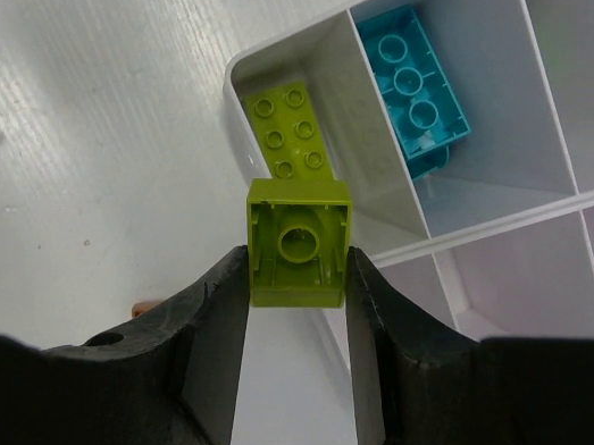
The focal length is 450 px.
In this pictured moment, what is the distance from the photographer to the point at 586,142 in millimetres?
192

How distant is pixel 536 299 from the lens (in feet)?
0.685

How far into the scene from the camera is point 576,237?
6.42 inches

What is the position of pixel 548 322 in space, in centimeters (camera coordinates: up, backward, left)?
(-4.8, -20.9, -11.9)

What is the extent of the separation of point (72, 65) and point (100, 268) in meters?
0.105

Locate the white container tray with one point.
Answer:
(282, 51)

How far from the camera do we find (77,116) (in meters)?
0.226

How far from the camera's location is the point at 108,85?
0.226 meters

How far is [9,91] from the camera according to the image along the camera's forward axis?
0.219 meters

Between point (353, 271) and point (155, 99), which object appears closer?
point (353, 271)

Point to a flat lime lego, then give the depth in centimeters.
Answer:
(287, 131), 22.5 centimeters

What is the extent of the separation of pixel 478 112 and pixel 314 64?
0.263ft

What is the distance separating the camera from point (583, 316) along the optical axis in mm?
180

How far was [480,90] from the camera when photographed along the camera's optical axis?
0.181 metres

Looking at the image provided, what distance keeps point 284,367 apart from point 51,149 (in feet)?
0.576

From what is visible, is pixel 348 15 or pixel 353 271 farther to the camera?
pixel 348 15

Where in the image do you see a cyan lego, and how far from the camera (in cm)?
(412, 85), 19.5 cm

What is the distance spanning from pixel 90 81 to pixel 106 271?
0.099 meters

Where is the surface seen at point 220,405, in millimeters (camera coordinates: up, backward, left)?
(-42, -104, 17)

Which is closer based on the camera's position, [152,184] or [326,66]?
[326,66]
